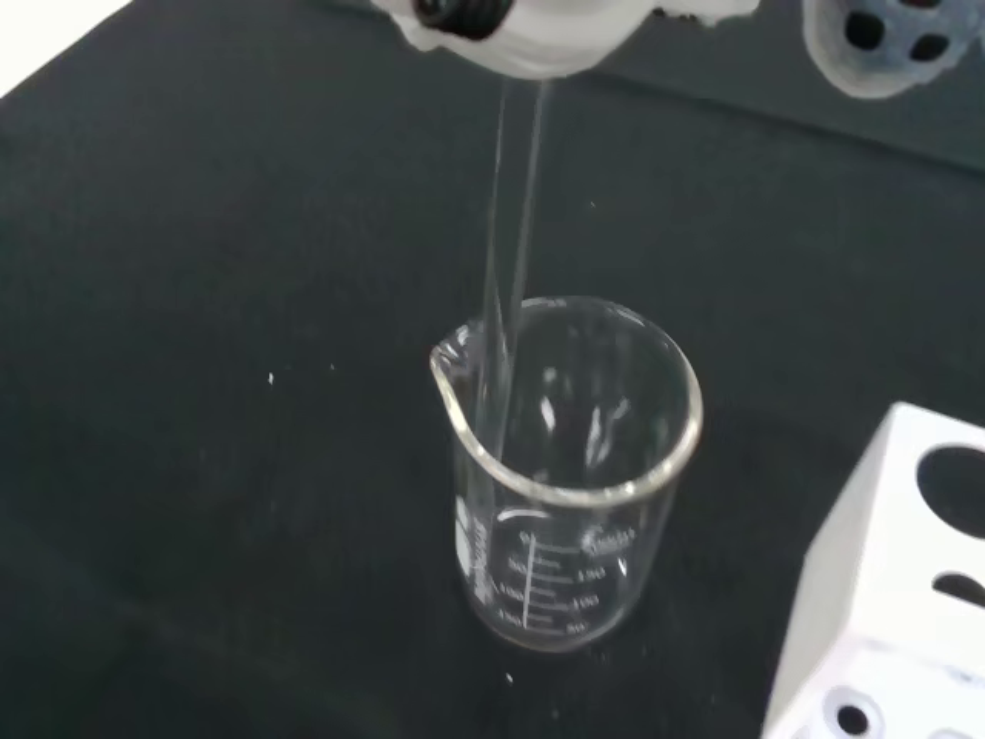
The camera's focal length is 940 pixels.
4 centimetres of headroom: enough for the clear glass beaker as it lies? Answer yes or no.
no
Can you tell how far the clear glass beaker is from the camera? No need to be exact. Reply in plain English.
In this image, the depth of the clear glass beaker is roughly 24 centimetres.
